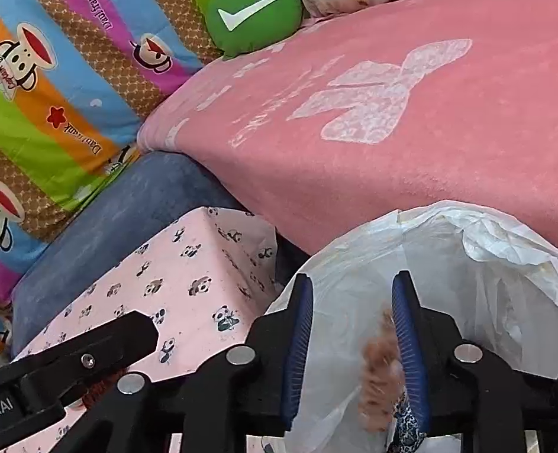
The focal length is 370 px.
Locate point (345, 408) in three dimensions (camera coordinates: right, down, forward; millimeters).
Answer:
(58, 181, 327)

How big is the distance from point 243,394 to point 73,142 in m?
1.177

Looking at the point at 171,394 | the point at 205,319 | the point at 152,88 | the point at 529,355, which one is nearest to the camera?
the point at 171,394

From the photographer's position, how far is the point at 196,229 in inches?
22.08

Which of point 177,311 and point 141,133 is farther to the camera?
point 141,133

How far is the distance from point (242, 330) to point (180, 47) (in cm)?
113.4

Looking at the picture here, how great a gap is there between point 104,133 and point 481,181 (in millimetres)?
1138

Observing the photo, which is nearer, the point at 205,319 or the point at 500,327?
the point at 500,327

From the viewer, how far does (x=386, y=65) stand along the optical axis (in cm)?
52.6

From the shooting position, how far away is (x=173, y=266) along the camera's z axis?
1.693ft

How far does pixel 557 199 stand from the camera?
0.703 ft

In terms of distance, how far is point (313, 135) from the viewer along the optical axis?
464 millimetres

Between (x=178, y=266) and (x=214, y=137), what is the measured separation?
0.292m

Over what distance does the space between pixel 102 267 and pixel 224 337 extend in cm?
56.3

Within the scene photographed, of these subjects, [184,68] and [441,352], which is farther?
[184,68]

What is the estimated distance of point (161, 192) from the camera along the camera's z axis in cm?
87.0

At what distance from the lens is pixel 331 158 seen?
417 millimetres

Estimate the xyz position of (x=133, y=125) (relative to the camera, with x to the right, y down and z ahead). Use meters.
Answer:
(-0.509, -0.326, 1.154)

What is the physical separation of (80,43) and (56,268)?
66.7 centimetres

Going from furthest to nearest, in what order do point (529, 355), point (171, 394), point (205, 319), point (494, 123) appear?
point (205, 319) → point (494, 123) → point (529, 355) → point (171, 394)

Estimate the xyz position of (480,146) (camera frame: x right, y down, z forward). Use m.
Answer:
(0.182, -0.072, 0.293)

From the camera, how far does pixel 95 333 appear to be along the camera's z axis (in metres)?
0.127

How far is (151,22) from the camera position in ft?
3.493
